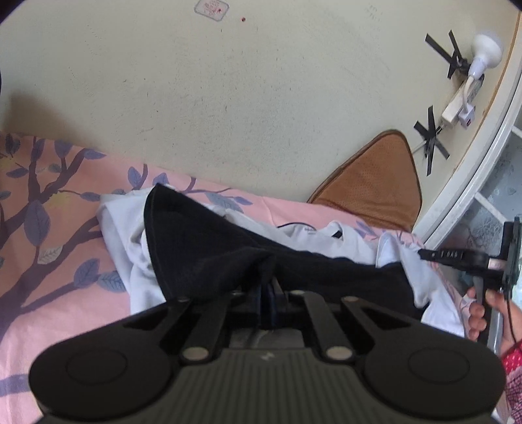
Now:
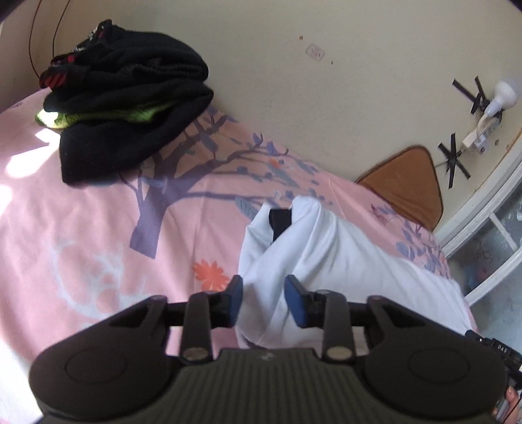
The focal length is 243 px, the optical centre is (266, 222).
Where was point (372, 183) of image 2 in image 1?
[333, 196]
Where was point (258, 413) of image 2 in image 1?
on the gripper
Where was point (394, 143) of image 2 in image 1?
[357, 133]
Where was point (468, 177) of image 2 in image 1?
[447, 156]
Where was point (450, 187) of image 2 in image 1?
[429, 173]
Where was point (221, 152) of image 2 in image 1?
[53, 238]
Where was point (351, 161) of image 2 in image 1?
[298, 173]
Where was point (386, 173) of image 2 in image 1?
[350, 178]
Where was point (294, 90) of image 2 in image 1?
[184, 80]
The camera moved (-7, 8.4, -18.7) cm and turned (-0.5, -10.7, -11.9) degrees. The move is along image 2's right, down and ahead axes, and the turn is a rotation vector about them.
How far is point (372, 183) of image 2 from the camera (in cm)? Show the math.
Match in image 1: (333, 196)
Lens distortion: too large to triangulate
Estimated depth ≈ 58.1 cm
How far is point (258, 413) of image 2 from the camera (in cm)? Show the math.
Match in image 1: it moves with the camera, so can't triangulate
Estimated depth ≈ 3.8 cm
